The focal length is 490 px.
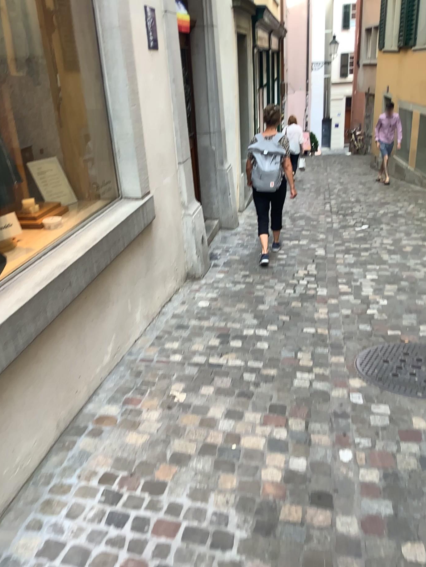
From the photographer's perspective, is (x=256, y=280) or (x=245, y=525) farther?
(x=256, y=280)

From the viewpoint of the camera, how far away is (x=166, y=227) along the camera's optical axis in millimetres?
4025

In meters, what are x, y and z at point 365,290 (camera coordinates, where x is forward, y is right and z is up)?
(4.08, 1.27, -0.05)

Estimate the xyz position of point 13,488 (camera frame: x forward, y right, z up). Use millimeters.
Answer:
(1946, -785, -811)

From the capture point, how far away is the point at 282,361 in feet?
9.81

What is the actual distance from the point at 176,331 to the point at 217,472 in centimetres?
141

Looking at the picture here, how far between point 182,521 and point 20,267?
4.13ft

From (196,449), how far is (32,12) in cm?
255

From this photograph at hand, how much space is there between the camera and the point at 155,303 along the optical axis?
377cm

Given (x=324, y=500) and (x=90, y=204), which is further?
(x=90, y=204)

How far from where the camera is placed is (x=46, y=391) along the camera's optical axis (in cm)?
224

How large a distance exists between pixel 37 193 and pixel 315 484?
8.15ft

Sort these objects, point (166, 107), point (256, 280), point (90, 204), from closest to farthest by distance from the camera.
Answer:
point (90, 204), point (166, 107), point (256, 280)

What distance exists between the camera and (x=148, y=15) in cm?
343

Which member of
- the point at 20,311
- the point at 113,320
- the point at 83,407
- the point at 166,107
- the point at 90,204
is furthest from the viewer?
the point at 166,107

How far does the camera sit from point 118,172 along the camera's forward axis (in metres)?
3.36

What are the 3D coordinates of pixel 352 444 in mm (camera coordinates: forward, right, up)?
(2256, 633, -737)

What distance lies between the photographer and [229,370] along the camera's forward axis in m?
2.89

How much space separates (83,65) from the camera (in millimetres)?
3169

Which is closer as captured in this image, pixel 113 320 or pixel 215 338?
pixel 113 320

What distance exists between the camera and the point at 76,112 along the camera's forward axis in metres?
3.30

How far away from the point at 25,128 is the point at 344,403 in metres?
2.71

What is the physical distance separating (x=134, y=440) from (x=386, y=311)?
2.24m
